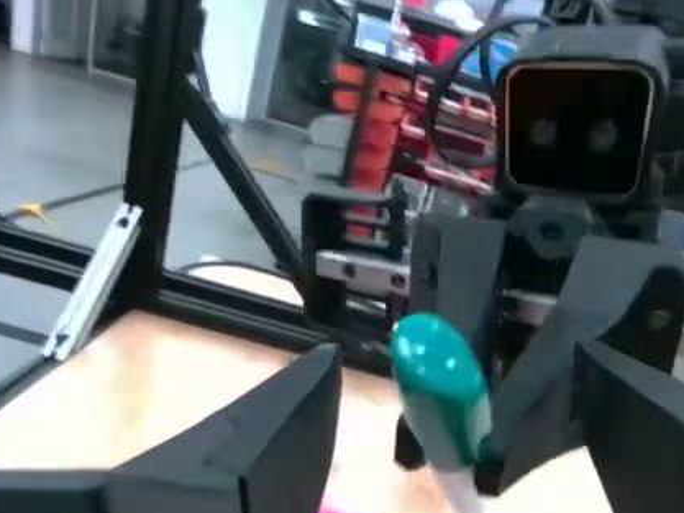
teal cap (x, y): <440, 372>
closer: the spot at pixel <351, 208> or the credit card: no credit card visible
